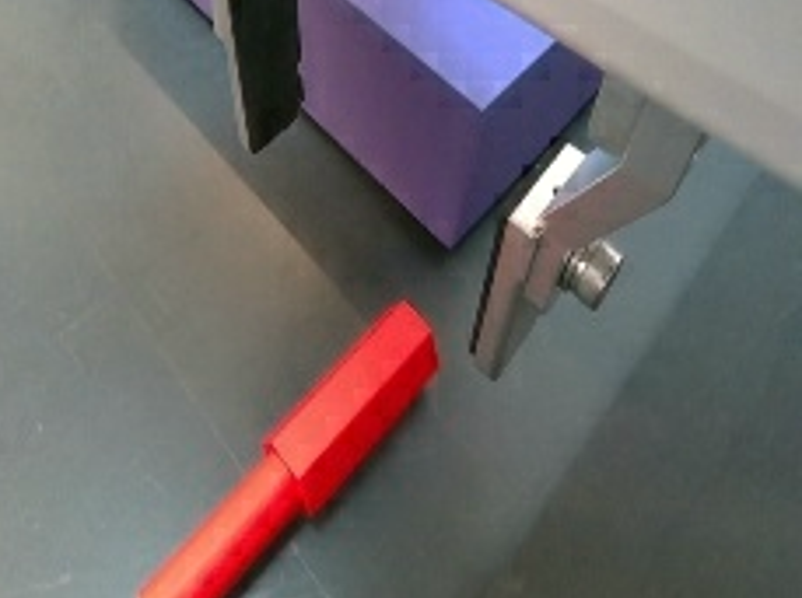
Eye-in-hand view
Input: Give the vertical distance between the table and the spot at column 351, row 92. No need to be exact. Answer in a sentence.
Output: Measured up from the table, the spot at column 351, row 92 is at 3 cm.
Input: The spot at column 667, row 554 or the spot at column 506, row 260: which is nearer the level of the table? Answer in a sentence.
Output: The one that's lower is the spot at column 667, row 554.
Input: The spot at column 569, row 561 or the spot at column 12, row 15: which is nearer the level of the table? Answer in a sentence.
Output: The one that's lower is the spot at column 12, row 15.
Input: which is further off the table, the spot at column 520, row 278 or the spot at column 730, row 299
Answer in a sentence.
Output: The one that's higher is the spot at column 520, row 278.
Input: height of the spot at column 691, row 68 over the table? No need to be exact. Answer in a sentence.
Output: The spot at column 691, row 68 is 12 cm above the table.
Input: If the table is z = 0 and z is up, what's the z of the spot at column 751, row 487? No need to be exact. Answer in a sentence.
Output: Measured up from the table, the spot at column 751, row 487 is at 4 cm.
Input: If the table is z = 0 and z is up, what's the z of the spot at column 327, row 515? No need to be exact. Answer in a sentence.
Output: The spot at column 327, row 515 is 0 cm above the table.
